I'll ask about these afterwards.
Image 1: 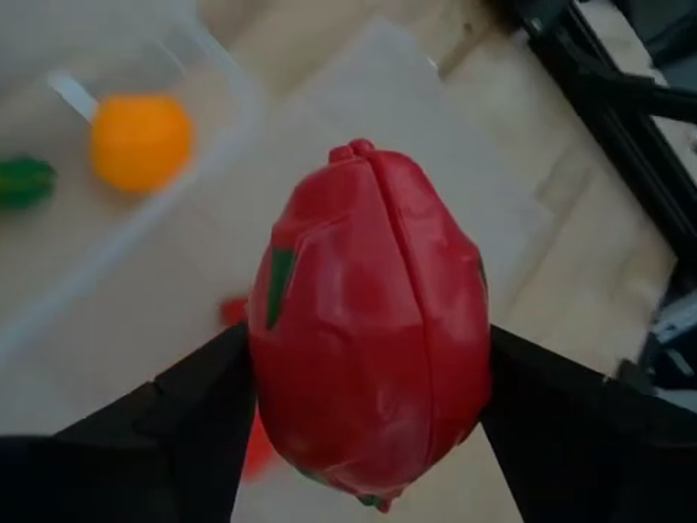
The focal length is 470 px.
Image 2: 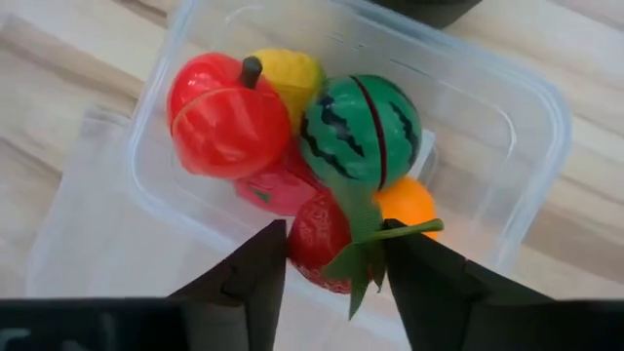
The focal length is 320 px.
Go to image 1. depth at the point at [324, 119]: 0.344 meters
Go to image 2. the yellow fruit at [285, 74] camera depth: 0.179 meters
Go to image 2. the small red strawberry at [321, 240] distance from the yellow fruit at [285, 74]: 0.116 meters
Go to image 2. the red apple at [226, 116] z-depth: 0.132 meters
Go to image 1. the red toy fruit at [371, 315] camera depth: 0.074 meters
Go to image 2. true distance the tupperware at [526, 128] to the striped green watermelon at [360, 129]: 0.137 meters
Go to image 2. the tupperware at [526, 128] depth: 0.205 meters
